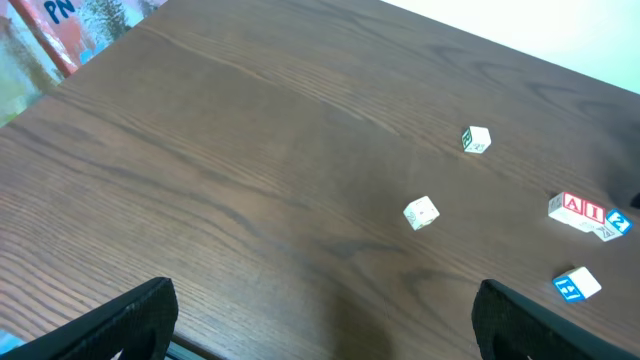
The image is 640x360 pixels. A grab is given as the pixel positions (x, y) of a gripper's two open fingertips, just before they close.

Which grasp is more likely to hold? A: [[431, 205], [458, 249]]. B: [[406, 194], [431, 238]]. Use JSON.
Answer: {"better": "B", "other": "slips"}

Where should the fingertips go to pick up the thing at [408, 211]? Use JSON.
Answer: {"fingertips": [[404, 197], [434, 235]]}

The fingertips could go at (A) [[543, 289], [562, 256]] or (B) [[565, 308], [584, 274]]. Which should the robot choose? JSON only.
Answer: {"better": "B", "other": "slips"}

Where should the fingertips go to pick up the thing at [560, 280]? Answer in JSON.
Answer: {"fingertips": [[554, 267], [587, 303]]}

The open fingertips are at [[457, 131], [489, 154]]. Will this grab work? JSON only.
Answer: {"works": true}

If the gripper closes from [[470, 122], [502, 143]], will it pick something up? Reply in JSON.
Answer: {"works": false, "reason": "misses"}

